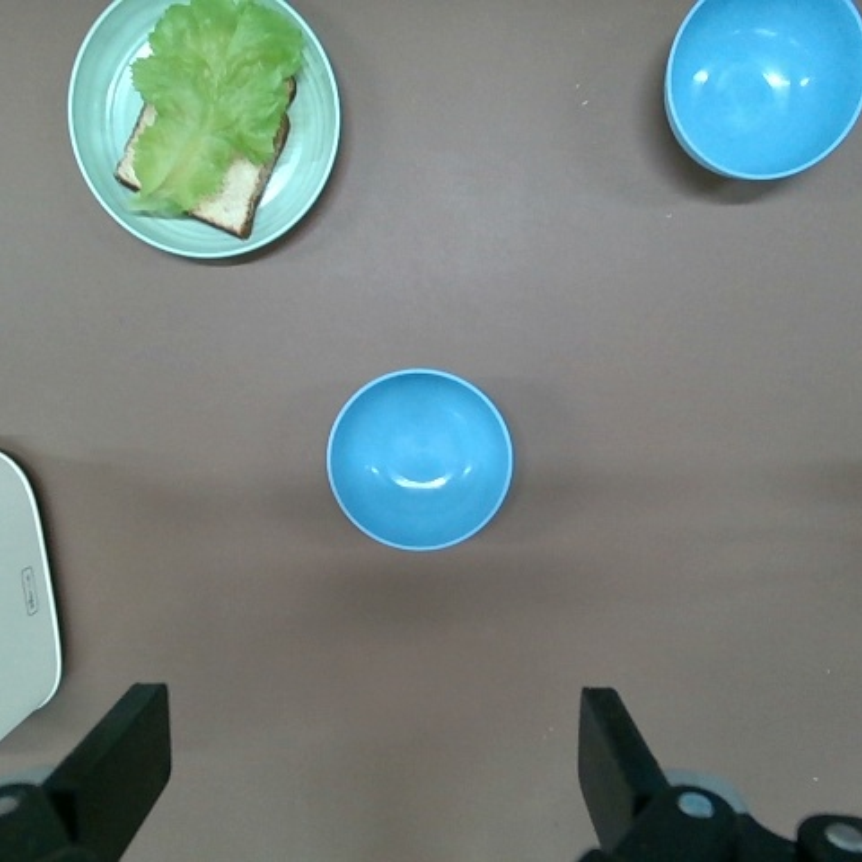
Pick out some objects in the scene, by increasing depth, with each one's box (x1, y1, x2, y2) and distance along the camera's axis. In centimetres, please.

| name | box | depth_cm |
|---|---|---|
| green lettuce leaf | [131, 0, 303, 216] | 50.6 |
| bread slice | [115, 79, 296, 239] | 52.4 |
| light green plate | [68, 0, 341, 259] | 52.6 |
| blue bowl | [327, 368, 514, 551] | 54.7 |

